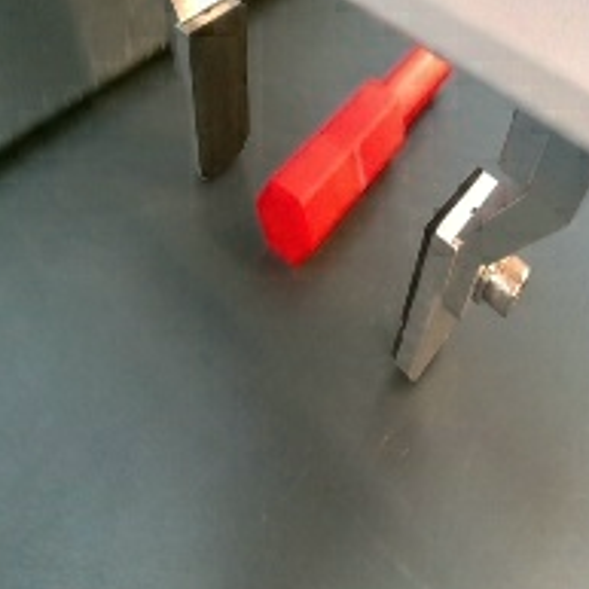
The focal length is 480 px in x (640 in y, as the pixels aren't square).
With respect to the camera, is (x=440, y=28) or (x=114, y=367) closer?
(x=440, y=28)

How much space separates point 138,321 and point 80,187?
0.167 ft

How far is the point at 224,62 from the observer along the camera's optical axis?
155 millimetres

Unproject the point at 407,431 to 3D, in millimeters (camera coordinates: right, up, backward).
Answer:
(30, -27, -126)

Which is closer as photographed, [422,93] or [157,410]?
[157,410]

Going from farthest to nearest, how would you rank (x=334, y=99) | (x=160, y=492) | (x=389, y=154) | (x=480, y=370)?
1. (x=334, y=99)
2. (x=389, y=154)
3. (x=480, y=370)
4. (x=160, y=492)

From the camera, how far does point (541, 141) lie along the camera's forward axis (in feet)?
0.291

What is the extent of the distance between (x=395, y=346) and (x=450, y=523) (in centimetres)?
3.7

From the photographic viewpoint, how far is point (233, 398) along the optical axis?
0.127 meters

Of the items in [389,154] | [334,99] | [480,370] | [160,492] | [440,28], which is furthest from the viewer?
[334,99]

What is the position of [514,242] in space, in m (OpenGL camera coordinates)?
(0.045, 0.008, -0.100)

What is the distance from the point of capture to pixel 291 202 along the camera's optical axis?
0.139m

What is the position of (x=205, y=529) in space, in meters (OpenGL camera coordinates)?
(-0.021, -0.042, -0.110)

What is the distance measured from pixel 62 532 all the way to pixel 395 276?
4.24 inches

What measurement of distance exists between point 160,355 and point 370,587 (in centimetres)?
7.1

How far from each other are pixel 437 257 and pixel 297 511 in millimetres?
55

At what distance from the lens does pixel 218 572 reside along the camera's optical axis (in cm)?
10.5

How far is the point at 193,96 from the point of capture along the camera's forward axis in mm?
152

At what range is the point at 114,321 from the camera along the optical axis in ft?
0.448

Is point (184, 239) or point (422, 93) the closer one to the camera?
point (184, 239)

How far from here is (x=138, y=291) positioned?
0.143 metres

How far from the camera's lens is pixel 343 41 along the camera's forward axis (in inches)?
8.69

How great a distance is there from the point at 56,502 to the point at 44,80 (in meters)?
0.114
